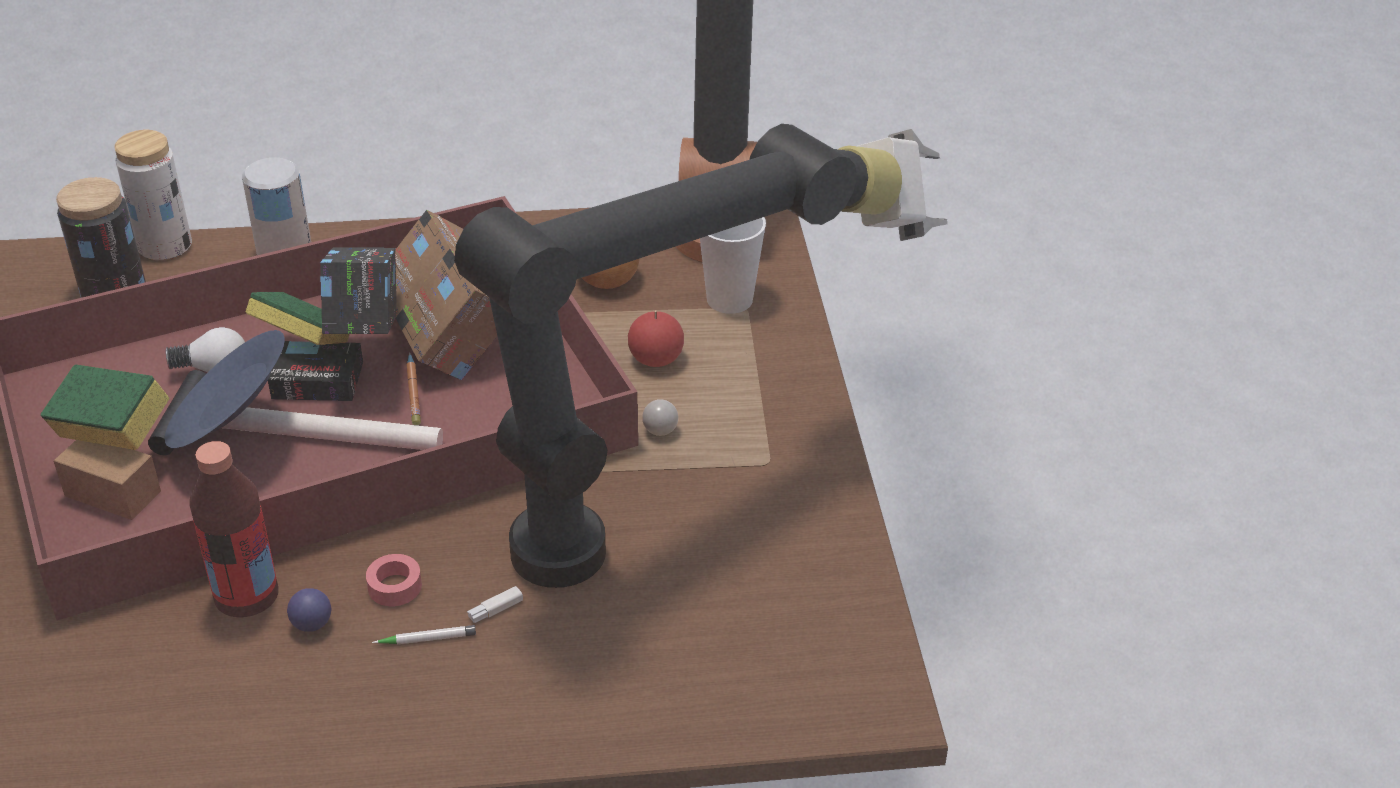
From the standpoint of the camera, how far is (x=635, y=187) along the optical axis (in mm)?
3749

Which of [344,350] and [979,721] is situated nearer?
[344,350]

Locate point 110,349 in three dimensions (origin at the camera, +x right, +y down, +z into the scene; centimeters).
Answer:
(-66.6, -5.0, 190.6)

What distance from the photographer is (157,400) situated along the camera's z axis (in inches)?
67.03

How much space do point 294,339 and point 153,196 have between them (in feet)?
0.830

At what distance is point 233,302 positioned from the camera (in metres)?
1.942

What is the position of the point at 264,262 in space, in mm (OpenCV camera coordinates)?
(-497, -150, 1928)

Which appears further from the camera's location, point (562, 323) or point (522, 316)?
point (562, 323)

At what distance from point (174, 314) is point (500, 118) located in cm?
212.8

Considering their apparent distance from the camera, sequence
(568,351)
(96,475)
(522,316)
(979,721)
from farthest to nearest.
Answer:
(979,721) → (568,351) → (96,475) → (522,316)

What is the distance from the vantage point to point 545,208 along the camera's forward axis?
3682mm

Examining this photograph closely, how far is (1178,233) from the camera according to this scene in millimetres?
3634

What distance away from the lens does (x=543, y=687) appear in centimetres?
154.3

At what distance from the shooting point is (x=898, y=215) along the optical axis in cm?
169.9

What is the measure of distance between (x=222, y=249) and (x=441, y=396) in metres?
0.410

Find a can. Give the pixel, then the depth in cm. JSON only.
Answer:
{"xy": [275, 205], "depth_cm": 196.9}

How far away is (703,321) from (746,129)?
23.4 cm

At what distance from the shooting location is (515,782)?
146.3cm
